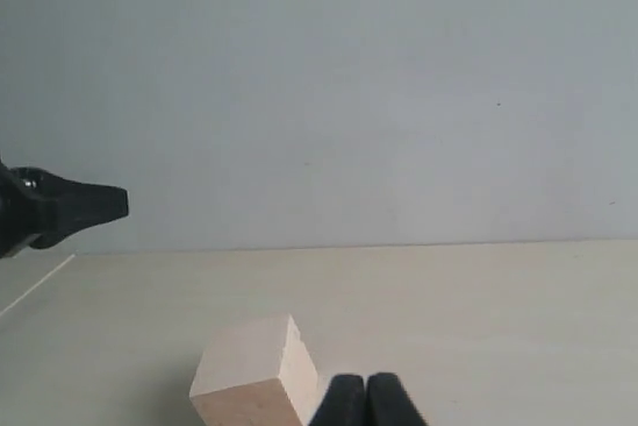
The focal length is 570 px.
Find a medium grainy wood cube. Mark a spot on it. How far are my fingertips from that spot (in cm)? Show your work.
Where the fingertips would meet: pixel (366, 417), depth ≈ 12.0 cm
Medium grainy wood cube: pixel (252, 392), depth ≈ 45.8 cm
Ahead = object depth - fingertip depth = 45.8 - 12.0 = 33.8 cm
Right of the fingertips ≈ -8.6 cm
Down from the fingertips ≈ 7.5 cm
Straight-line distance = √(ahead² + right² + down²) = √(33.8² + (-8.6)² + 7.5²) = 35.7 cm
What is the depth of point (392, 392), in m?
0.105
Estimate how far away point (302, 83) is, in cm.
63.2
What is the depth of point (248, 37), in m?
0.622
